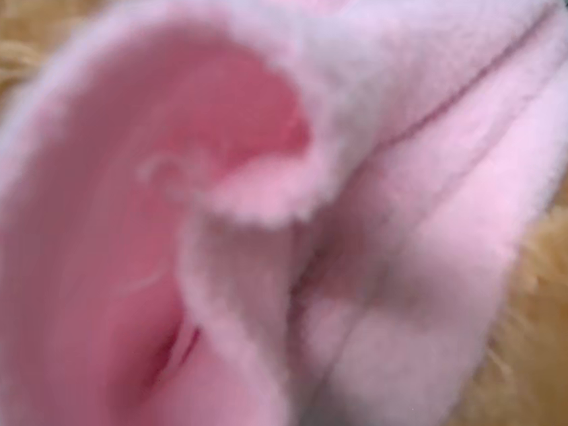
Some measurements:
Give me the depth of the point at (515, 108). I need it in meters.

0.067m

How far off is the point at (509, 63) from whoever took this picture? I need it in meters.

0.068m

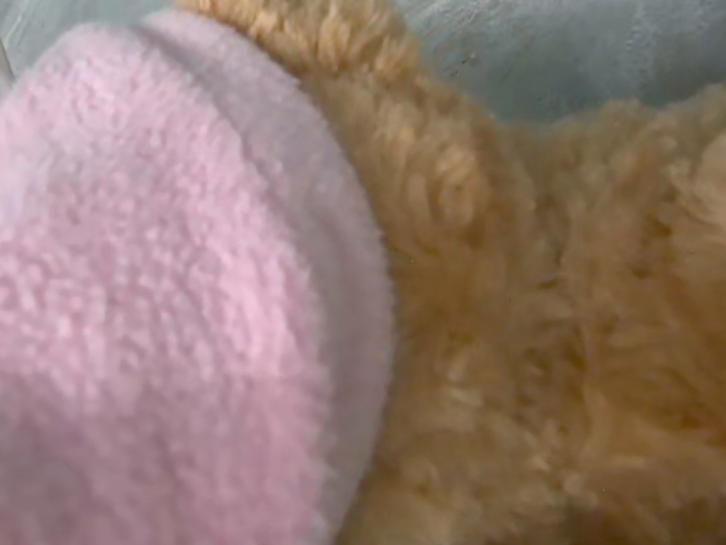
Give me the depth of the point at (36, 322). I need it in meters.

0.063m

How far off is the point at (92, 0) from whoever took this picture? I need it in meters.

0.473m

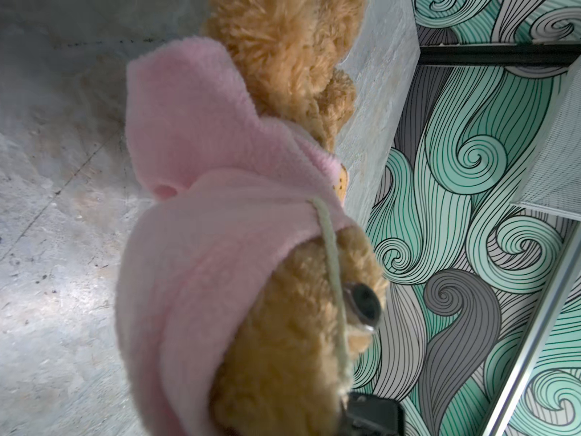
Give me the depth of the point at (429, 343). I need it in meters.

0.633m

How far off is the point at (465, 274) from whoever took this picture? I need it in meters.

0.593m

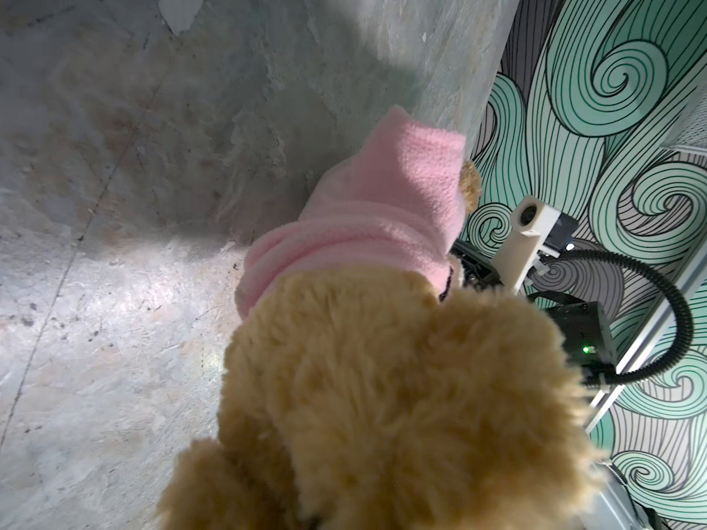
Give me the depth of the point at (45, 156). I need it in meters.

0.117m

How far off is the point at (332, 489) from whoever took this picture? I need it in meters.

0.059m

